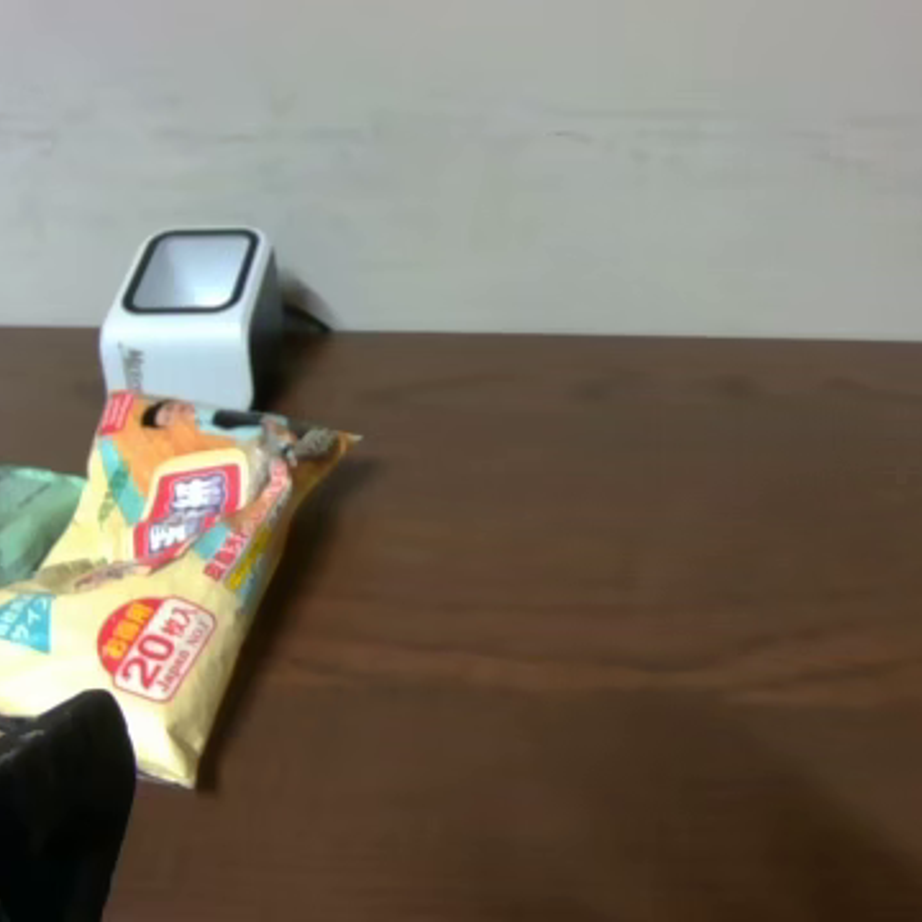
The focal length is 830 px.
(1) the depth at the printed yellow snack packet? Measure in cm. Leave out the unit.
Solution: 28.9
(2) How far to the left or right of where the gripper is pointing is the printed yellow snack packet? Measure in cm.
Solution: 14.5 to the left
